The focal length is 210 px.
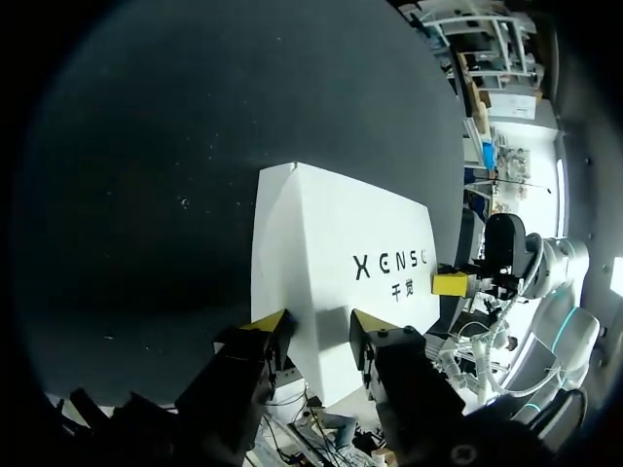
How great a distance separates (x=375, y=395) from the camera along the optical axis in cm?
5.7

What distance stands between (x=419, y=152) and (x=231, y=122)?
0.29 meters

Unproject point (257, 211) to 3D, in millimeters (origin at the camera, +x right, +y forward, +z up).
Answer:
(-42, 131, 19)

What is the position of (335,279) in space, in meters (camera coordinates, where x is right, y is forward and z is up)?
(0.008, 0.115, -0.022)

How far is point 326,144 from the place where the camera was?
0.16m

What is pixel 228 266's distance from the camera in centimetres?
12.9

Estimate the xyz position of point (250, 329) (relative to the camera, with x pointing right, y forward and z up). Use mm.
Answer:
(-33, 86, -42)

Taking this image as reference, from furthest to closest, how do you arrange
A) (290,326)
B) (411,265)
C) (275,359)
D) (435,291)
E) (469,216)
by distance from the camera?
(469,216) → (435,291) → (411,265) → (290,326) → (275,359)

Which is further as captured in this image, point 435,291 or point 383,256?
point 435,291

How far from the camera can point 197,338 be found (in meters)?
0.12

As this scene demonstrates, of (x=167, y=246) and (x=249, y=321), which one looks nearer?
(x=167, y=246)

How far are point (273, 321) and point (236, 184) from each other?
88mm

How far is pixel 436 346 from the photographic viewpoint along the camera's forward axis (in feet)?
4.87

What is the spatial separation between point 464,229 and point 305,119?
109.3 centimetres

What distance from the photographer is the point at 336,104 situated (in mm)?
163

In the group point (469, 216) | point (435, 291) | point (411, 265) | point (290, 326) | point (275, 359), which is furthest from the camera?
point (469, 216)

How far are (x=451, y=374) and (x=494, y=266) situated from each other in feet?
5.37

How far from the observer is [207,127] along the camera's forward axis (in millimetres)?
101

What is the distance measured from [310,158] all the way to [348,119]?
0.07 meters

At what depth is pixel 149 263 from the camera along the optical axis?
92 mm

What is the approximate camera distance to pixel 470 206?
125.39 inches

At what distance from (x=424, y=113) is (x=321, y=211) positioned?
0.34 meters

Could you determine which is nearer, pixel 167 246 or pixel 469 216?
pixel 167 246
